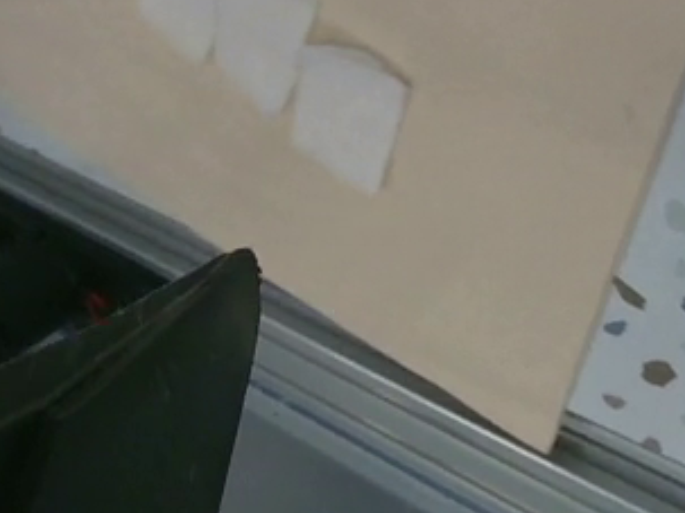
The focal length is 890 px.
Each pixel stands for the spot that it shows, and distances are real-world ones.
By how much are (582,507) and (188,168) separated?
256 mm

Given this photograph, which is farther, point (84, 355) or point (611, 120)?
point (611, 120)

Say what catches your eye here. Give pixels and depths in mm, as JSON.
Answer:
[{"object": "aluminium rail", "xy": [460, 428], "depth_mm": 446}]

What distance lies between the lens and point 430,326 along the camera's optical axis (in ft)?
1.355

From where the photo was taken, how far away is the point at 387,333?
43.8 cm

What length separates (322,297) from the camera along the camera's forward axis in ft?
1.500

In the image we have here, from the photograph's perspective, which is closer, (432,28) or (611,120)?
(611,120)

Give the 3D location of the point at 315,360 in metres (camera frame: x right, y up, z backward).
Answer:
(-0.013, -0.055, -0.498)

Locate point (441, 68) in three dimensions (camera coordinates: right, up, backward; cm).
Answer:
(3.6, 6.9, -32.2)

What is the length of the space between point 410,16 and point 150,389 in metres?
0.238

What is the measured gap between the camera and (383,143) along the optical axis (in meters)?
0.363

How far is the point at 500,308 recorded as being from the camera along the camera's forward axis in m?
0.375

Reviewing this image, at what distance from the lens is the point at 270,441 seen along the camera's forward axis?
590mm

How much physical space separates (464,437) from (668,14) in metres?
0.258

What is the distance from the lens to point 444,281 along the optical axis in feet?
1.274

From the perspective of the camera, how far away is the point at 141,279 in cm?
57.1

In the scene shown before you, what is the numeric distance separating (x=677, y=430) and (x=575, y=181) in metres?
0.116

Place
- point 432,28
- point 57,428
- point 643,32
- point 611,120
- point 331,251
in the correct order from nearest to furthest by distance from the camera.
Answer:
point 57,428, point 643,32, point 611,120, point 432,28, point 331,251
